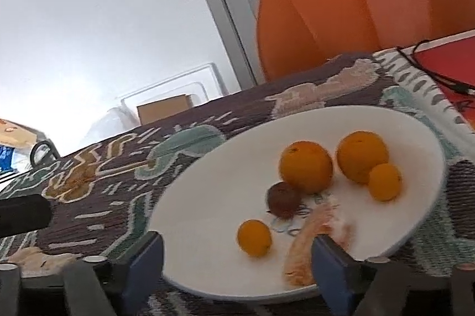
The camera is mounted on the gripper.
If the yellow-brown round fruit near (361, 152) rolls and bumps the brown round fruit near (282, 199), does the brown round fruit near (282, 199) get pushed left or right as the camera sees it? left
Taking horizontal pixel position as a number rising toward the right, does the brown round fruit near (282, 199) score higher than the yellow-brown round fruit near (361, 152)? no
